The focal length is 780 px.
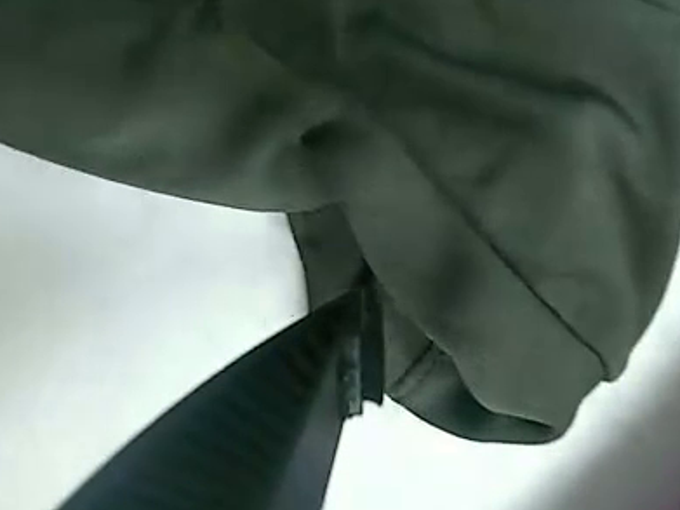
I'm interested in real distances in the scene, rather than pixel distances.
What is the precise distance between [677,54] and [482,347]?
75mm

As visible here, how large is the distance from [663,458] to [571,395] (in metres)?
0.047

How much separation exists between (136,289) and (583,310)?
103mm

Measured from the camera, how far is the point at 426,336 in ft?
0.605

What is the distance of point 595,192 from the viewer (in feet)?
0.532

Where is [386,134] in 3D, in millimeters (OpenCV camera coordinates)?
(10, -26, 167)

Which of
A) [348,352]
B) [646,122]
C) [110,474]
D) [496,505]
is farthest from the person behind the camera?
[496,505]

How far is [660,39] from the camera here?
0.157 m

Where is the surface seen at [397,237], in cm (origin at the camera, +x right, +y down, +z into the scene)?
(1.2, -0.4, 16.8)

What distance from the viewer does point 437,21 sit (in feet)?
0.536

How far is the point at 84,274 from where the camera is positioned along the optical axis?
0.190 meters

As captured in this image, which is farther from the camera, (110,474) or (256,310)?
(256,310)

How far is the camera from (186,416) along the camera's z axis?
0.103 metres

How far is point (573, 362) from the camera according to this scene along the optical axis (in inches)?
6.75

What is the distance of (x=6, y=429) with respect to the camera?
204 millimetres

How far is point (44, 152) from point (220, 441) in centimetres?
10.2

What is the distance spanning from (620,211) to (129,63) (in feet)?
0.357

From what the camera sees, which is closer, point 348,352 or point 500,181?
point 348,352

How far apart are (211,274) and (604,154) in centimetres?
9.4

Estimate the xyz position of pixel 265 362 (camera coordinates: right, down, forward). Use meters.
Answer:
(-0.011, 0.015, 0.115)

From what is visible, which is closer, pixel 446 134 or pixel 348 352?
pixel 348 352

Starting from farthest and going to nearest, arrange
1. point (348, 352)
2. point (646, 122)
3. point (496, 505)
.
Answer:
point (496, 505) → point (646, 122) → point (348, 352)

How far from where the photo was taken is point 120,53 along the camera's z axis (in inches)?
6.58
